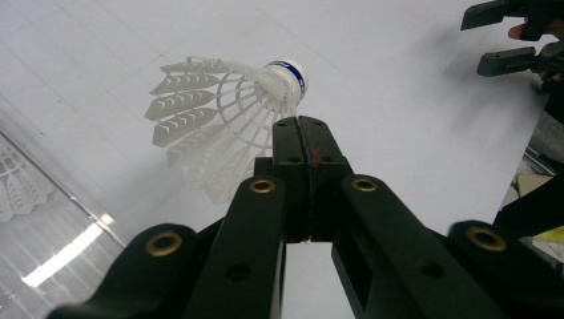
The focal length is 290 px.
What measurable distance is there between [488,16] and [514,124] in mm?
121

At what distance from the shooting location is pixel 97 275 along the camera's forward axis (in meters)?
0.195

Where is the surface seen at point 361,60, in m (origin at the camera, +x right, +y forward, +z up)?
(0.089, 0.318, 0.110)

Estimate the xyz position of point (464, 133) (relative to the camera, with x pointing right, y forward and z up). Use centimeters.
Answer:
(19.6, 30.4, 2.7)

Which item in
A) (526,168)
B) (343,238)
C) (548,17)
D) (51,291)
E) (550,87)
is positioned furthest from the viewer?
(526,168)

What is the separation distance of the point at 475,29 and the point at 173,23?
0.373m

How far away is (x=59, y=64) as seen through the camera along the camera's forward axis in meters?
0.252

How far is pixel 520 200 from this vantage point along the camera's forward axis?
1.549 ft

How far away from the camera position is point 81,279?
0.630ft

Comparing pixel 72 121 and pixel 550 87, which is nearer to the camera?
pixel 72 121

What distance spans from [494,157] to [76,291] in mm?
385

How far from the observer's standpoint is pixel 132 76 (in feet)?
0.852

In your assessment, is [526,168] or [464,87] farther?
[526,168]

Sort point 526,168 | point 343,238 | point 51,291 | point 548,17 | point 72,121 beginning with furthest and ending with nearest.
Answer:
point 526,168, point 548,17, point 72,121, point 51,291, point 343,238

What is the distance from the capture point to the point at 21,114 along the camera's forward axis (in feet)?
0.749

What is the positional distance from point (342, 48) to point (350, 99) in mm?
67

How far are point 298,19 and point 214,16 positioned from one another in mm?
93

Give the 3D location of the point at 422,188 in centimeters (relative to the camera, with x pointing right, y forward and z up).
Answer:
(13.3, 26.9, -2.7)

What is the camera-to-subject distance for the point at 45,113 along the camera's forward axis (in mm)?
232

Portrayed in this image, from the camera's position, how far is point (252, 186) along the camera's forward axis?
0.262ft

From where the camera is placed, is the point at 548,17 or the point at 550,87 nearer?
the point at 548,17

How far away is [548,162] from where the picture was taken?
1256 mm

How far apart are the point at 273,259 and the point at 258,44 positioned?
284 millimetres
